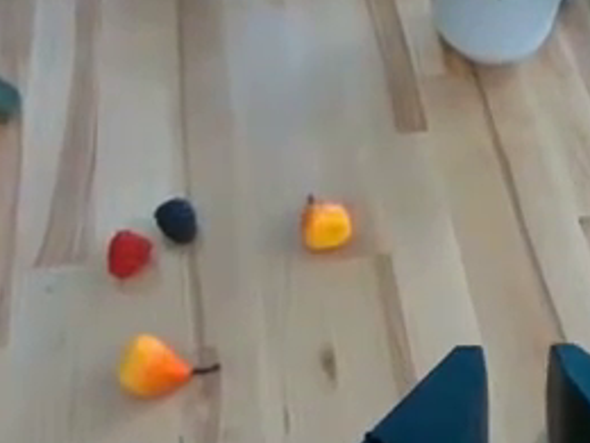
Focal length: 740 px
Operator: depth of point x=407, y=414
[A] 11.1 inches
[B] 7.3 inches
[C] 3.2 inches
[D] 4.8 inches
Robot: [C] 3.2 inches
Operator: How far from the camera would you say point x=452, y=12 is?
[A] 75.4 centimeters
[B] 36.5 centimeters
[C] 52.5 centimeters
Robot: [C] 52.5 centimeters
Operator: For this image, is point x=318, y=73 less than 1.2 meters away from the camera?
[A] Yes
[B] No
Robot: [A] Yes
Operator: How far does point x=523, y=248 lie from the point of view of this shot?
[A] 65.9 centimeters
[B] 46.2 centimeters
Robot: [B] 46.2 centimeters
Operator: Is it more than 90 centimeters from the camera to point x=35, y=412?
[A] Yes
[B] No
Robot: [B] No
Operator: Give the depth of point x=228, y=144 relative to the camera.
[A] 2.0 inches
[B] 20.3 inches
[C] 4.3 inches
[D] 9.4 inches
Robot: [B] 20.3 inches
